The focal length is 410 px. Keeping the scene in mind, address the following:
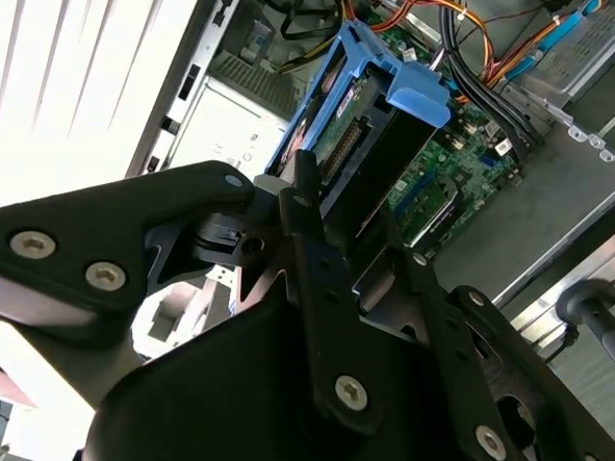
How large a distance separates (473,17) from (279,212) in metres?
0.294

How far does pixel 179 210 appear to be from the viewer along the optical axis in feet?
0.300

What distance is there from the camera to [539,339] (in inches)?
25.06

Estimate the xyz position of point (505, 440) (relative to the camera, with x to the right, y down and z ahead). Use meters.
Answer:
(0.035, 0.037, 0.072)

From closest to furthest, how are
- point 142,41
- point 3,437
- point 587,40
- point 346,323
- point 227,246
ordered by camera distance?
point 346,323 < point 227,246 < point 587,40 < point 142,41 < point 3,437

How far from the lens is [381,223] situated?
139 millimetres

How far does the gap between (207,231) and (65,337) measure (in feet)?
0.147

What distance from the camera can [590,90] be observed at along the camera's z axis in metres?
0.429

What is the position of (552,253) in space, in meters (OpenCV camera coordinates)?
(0.209, 0.020, 0.351)

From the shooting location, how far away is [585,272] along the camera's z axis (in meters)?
0.566

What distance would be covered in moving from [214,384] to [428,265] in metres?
0.077

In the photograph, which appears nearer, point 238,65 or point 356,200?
point 356,200

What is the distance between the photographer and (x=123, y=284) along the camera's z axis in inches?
2.74

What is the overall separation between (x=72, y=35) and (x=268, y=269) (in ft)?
1.472

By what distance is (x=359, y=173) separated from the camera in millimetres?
135

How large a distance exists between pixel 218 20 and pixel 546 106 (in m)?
0.265

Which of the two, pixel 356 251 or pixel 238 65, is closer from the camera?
pixel 356 251

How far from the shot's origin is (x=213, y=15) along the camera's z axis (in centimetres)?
25.8

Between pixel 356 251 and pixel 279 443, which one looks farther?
pixel 356 251

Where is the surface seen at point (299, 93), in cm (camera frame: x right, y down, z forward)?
(-0.8, -13.9, 41.2)

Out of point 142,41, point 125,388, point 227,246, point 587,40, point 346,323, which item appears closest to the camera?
point 125,388

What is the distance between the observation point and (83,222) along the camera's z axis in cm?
7.6

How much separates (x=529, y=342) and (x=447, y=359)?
0.655 metres
